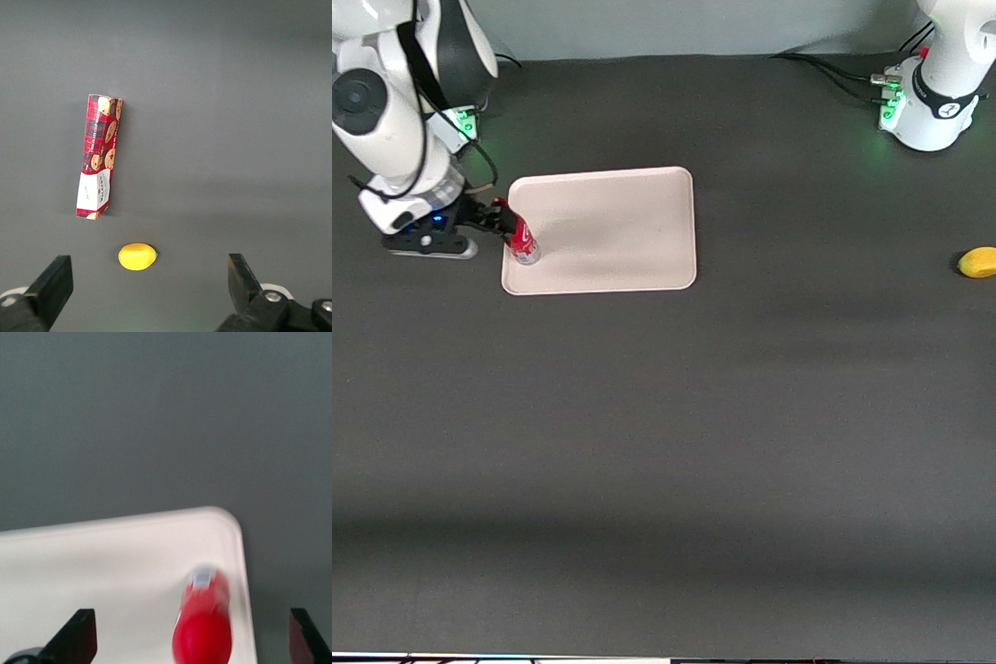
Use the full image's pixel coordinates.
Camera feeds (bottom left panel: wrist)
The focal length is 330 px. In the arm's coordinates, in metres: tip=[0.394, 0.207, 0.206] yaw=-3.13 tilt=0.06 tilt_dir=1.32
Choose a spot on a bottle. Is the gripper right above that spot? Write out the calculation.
Bottle: at (204, 633)
Where the gripper would land: (204, 514)
Gap right in the picture ≈ 0.002 m
Gap up in the picture ≈ -0.067 m
Picture right, in the arm's axes = (cos(yaw), sin(yaw)) = (cos(-3.13), sin(-3.13)) = (-1.000, -0.012)
Picture up, in the arm's axes = (-sin(yaw), cos(yaw)) = (0.012, -1.000)
Move = gap right × picture right + gap up × picture up = 0.002 × (-1.000, -0.012) + (-0.067) × (0.012, -1.000) = (-0.003, 0.067) m
New position = tip + move = (0.394, 0.207) + (-0.003, 0.067) = (0.391, 0.274) m
Length of the move = √((-0.003)² + 0.067²) = 0.067 m
Lined up (within 0.02 m)? 0.067 ≥ 0.02, so no
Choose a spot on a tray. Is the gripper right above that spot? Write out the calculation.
Tray: at (62, 570)
Where the gripper would land: (204, 514)
Gap right in the picture ≈ -0.168 m
Gap up in the picture ≈ -0.063 m
Picture right, in the arm's axes = (cos(yaw), sin(yaw)) = (cos(-3.13), sin(-3.13)) = (-1.000, -0.012)
Picture up, in the arm's axes = (-sin(yaw), cos(yaw)) = (0.012, -1.000)
Move = gap right × picture right + gap up × picture up = -0.168 × (-1.000, -0.012) + (-0.063) × (0.012, -1.000) = (0.167, 0.065) m
New position = tip + move = (0.394, 0.207) + (0.167, 0.065) = (0.561, 0.272) m
Length of the move = √(0.167² + 0.065²) = 0.179 m
Lined up (within 0.02 m)? 0.179 ≥ 0.02, so no
